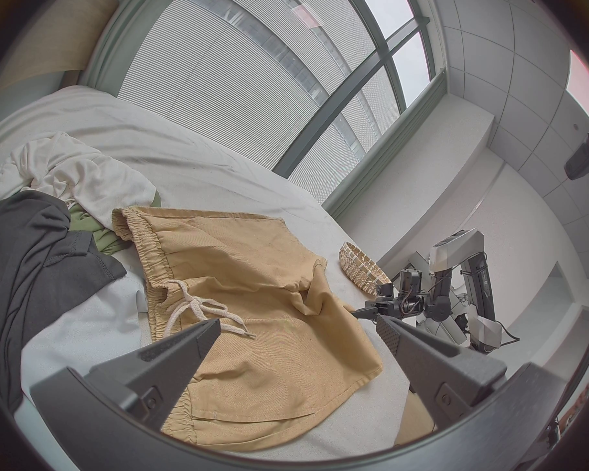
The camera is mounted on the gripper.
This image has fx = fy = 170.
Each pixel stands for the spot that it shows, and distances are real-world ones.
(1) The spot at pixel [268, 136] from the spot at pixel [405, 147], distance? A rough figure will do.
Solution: About 170 centimetres
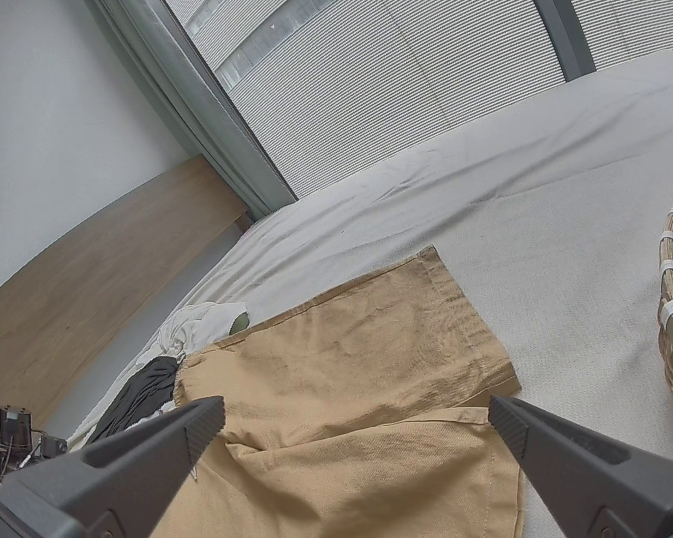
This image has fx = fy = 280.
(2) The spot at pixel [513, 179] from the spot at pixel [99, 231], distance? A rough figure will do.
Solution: About 127 centimetres
